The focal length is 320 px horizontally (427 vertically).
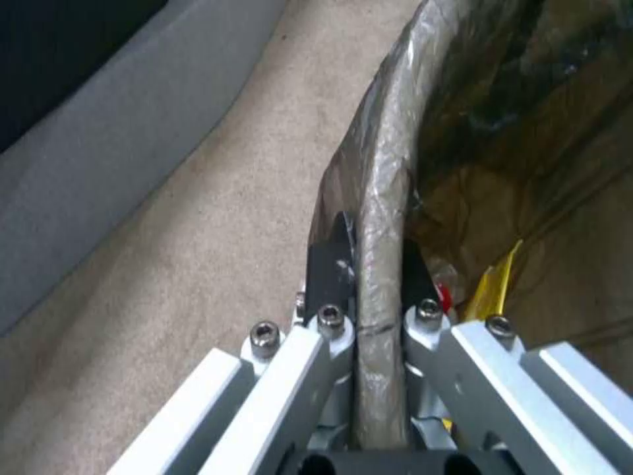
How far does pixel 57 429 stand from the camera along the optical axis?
37.8 centimetres

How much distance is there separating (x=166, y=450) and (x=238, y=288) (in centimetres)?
39.5

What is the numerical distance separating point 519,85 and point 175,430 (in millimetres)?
189

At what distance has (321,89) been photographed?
26.77 inches

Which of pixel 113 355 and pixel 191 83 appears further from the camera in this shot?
pixel 191 83

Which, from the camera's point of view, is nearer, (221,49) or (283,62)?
(221,49)

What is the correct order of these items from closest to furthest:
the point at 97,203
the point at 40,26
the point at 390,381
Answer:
the point at 390,381 → the point at 40,26 → the point at 97,203

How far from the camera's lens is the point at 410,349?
3.66 inches

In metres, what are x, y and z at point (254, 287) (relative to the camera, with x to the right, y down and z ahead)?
(-0.087, 0.050, 0.447)

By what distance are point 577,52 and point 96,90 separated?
504 millimetres

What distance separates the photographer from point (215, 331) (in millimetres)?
421

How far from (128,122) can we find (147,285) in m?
0.183

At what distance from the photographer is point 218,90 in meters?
0.628

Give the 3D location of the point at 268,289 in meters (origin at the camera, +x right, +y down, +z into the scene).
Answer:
(-0.068, 0.052, 0.445)

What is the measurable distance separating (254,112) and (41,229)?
1.255 ft

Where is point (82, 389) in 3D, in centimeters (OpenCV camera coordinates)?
(-29.5, 14.1, 39.9)

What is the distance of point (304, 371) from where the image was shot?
0.075 metres

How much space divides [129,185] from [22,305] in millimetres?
190

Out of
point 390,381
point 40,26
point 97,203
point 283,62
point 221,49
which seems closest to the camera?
point 390,381

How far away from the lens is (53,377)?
1.348 ft

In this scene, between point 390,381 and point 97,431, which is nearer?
point 390,381

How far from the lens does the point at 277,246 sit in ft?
1.565

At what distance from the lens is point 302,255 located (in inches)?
18.57
